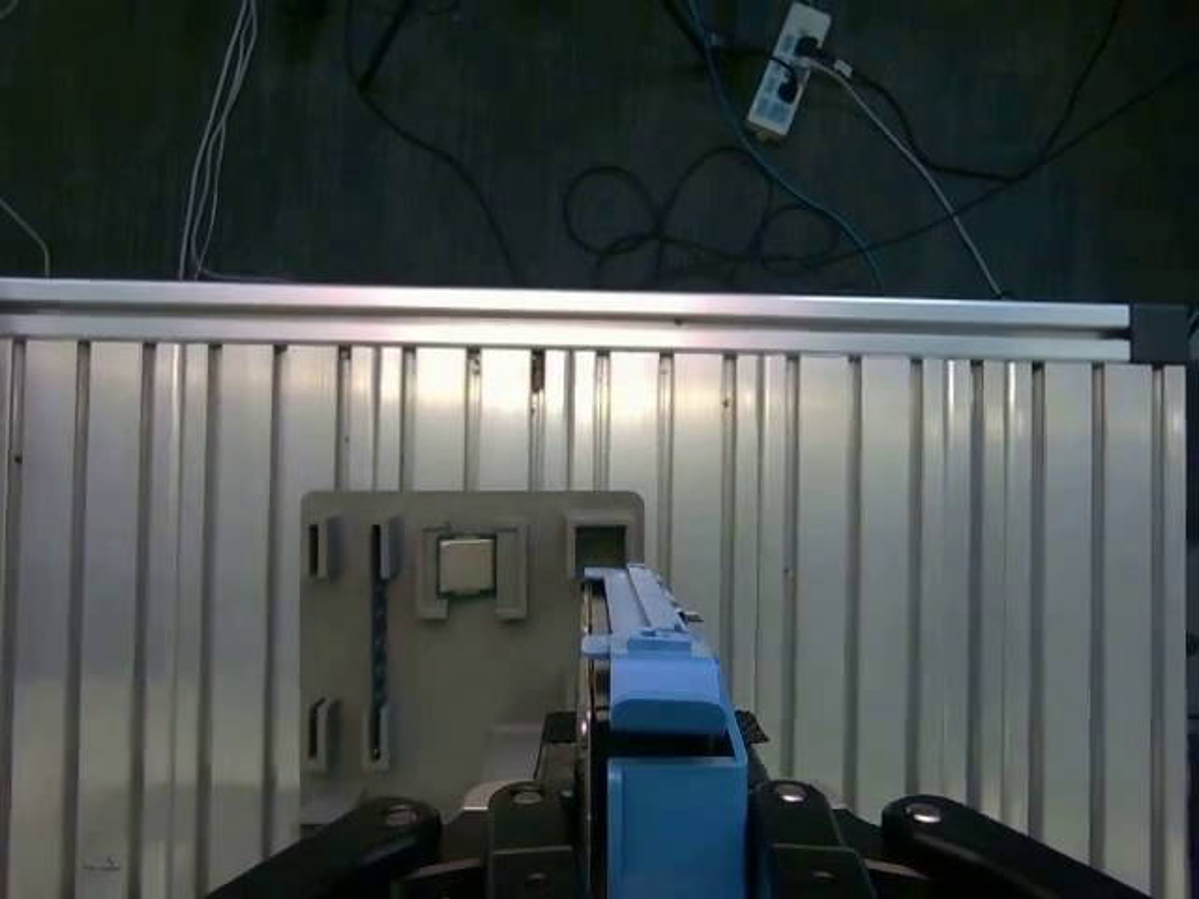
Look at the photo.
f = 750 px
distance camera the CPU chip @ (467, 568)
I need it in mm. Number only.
441
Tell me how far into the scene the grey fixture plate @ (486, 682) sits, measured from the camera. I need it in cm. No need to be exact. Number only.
45
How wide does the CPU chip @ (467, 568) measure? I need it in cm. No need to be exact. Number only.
3
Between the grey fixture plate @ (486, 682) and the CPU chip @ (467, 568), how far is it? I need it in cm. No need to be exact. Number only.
7
